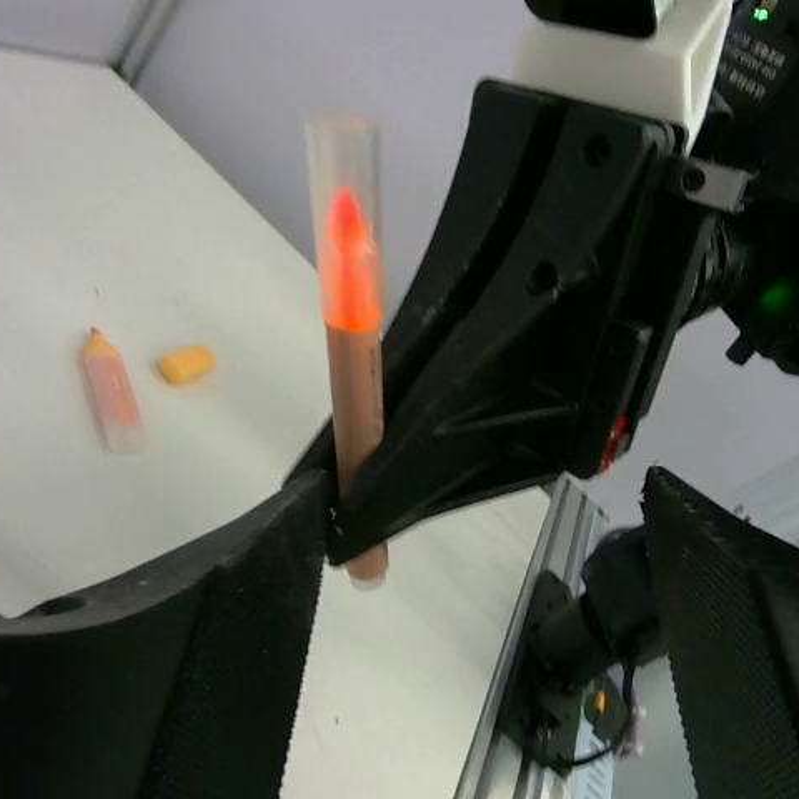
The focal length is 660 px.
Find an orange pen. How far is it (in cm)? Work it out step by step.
Position in the image: (343, 145)
Edges: (323, 307), (382, 305)
Span in pixels = √((382 − 323)² + (307 − 305)²) = 59 px
True span ≈ 1.1 cm
Depth = focal length × true span ÷ span in pixels = 660 × 1.1 ÷ 59 = 12.3 cm
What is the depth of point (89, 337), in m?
0.452
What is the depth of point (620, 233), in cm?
16.1
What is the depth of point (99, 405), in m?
0.418
